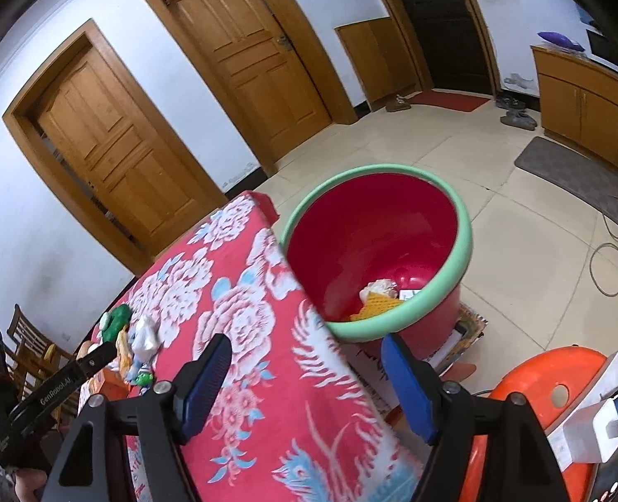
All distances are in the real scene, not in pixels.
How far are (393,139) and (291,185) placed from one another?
0.778 meters

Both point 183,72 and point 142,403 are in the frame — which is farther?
point 183,72

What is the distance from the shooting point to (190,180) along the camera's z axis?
1.830 m

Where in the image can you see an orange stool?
(552, 380)

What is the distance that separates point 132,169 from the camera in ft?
5.245

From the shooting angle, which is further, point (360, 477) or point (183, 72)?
point (183, 72)

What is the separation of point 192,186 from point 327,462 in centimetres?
209.9

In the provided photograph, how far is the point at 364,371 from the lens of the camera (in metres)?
0.419

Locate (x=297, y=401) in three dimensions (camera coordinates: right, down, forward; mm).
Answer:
(-9, 113, 167)

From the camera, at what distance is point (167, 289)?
37.7 centimetres

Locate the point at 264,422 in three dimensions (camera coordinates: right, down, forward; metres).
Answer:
(-0.035, 0.133, 0.164)

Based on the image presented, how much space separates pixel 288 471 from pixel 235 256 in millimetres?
272

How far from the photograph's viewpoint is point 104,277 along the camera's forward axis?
1.570 metres

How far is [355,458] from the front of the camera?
0.120 metres

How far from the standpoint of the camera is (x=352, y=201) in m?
0.381

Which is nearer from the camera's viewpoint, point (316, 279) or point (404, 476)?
point (404, 476)

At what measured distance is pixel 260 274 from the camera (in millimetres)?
288

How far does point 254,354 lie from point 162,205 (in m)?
2.087

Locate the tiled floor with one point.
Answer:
[552, 248]
